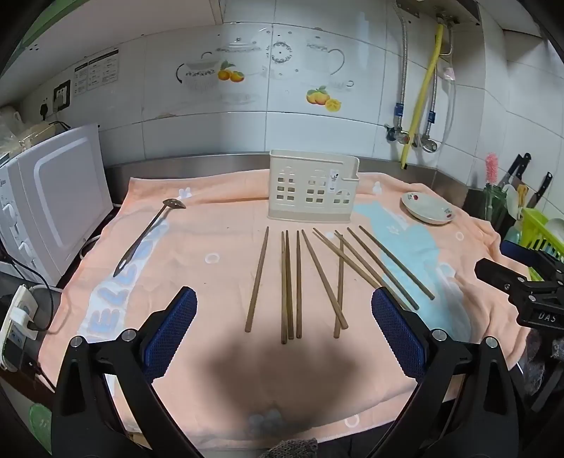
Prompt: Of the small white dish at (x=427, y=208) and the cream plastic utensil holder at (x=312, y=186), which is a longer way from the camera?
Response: My answer is the small white dish.

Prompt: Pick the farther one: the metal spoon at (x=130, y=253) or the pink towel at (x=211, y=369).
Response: That's the metal spoon.

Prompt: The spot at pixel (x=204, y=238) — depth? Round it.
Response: I'd estimate 39 centimeters.

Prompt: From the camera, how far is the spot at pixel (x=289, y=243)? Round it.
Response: Looks like 41 centimeters.

